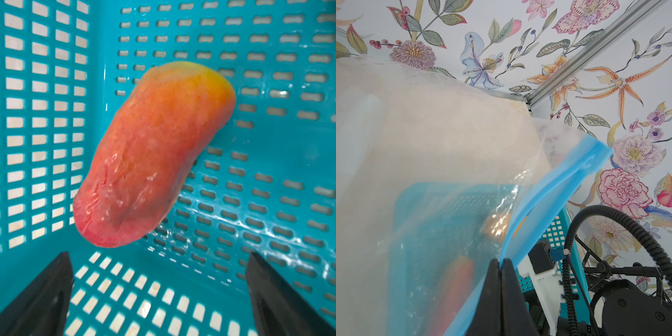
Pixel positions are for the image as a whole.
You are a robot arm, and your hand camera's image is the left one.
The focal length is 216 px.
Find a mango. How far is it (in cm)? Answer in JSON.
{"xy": [151, 153], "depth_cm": 9.7}
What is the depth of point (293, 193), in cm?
12.1
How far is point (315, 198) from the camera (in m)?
0.117
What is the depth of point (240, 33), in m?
0.124
